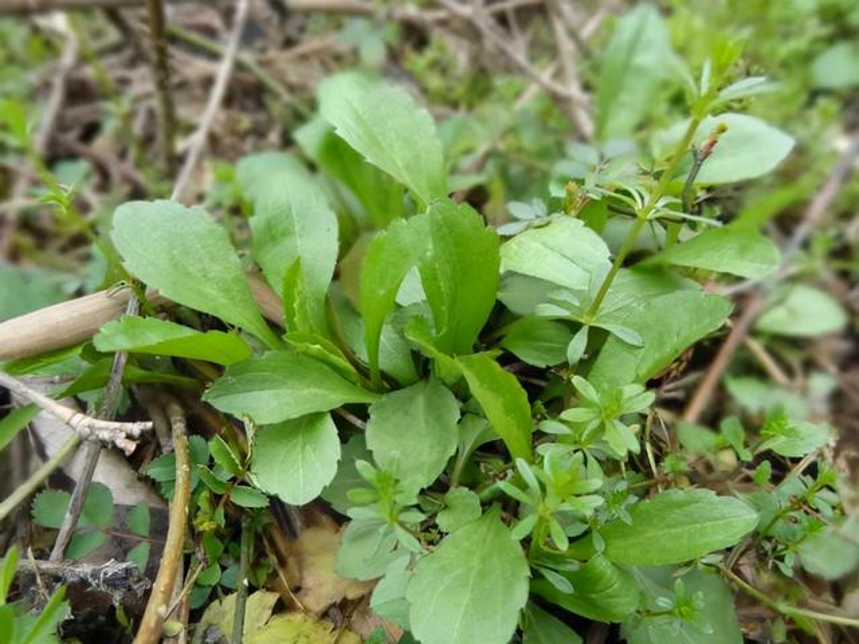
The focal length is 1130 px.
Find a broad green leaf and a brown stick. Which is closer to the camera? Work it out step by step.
Broad green leaf: pixel (282, 388), depth: about 35.7 cm
Brown stick: pixel (722, 360), depth: about 46.4 cm
Depths: 35.7 < 46.4
Closer to the camera: broad green leaf
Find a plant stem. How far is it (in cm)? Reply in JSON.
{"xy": [643, 216], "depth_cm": 34.7}
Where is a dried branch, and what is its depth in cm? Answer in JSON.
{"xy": [94, 446], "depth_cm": 36.2}
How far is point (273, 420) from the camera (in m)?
0.350
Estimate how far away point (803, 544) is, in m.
0.349
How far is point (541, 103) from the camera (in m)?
0.610
